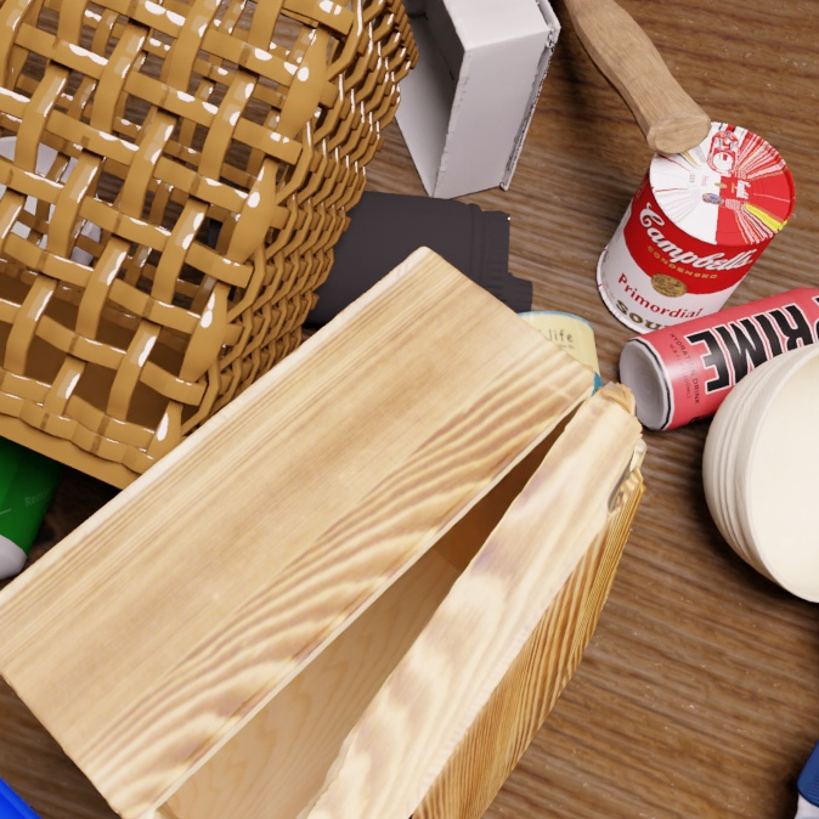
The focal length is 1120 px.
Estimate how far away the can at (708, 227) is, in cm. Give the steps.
Edges: (761, 137), (620, 322)
True size across the line of sight ~ 14.6 cm
Size in pixels = sqrt((761 - 620)**2 + (322 - 137)**2) = 233 px
Distance from the camera = focal length * true size / size in pixels = 1120 * 14.6 / 233 = 70.2 cm
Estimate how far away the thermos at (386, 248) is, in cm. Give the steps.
Edges: (303, 323), (531, 304)
True size across the line of sight ~ 14.3 cm
Size in pixels = sqrt((531 - 303)**2 + (323 - 304)**2) = 229 px
Distance from the camera = focal length * true size / size in pixels = 1120 * 14.3 / 229 = 69.9 cm
